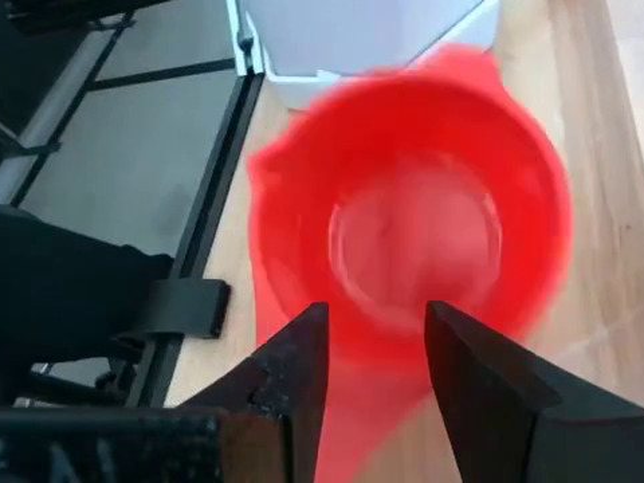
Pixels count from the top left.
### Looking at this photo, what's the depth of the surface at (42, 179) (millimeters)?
Roughly 1823 millimeters from the viewpoint.

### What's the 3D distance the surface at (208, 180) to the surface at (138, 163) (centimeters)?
It's about 156.2 centimeters.

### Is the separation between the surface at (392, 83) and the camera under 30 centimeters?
yep

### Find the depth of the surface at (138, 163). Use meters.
1.645 meters from the camera.

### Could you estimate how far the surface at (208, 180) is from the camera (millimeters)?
Roughly 238 millimeters from the viewpoint.

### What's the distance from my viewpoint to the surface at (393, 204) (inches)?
Close to 5.8 inches.

